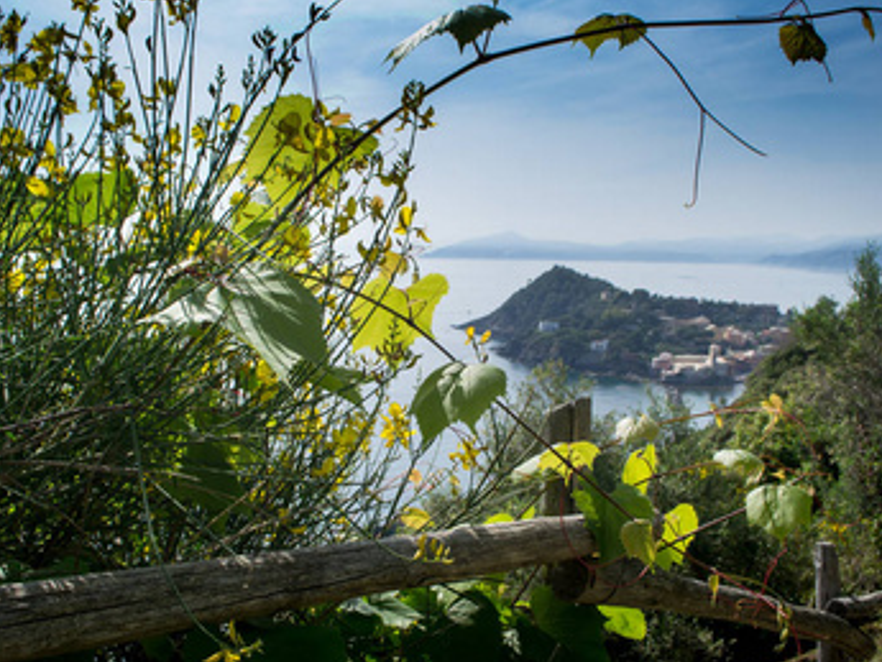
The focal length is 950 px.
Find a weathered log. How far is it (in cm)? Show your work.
Position in the image: (719, 604)
Endpoints: (596, 578), (873, 640)
Span in the image = sqrt((873 - 596)**2 + (640 - 578)**2) = 284 px
True span ~ 75.5 cm
Depth = focal length * true span / span in the image = 950 * 75.5 / 284 = 252.6 cm
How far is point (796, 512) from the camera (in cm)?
200.2
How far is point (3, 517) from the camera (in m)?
1.646
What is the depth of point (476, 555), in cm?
201.3
